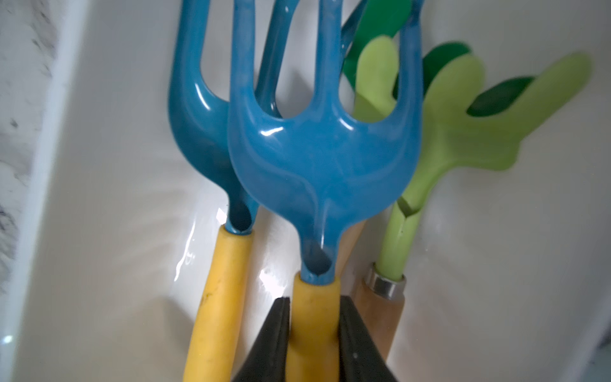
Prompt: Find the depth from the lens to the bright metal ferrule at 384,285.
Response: roughly 0.106 m

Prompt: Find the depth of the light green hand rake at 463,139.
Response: roughly 0.090 m

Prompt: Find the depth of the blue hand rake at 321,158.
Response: roughly 0.077 m

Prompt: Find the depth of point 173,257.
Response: roughly 0.126 m

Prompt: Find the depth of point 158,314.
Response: roughly 0.123 m

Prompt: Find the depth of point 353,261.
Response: roughly 0.126 m

